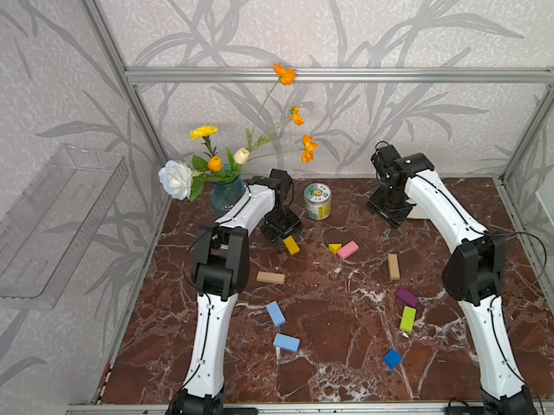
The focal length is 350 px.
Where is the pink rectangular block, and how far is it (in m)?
(348, 250), 1.036 m
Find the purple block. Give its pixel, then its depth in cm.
(409, 297), 94.8 cm
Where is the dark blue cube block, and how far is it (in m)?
(392, 359), 0.840 m
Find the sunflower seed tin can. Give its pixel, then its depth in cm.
(318, 196), 107.0 cm
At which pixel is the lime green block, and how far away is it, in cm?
(407, 323), 89.5 cm
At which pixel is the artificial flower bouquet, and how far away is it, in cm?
(178, 179), 76.0 cm
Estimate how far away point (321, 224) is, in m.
1.123
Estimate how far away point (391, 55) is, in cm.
94.7
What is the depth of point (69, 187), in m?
0.785
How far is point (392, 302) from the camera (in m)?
0.939
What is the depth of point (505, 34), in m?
0.904
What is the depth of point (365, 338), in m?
0.881
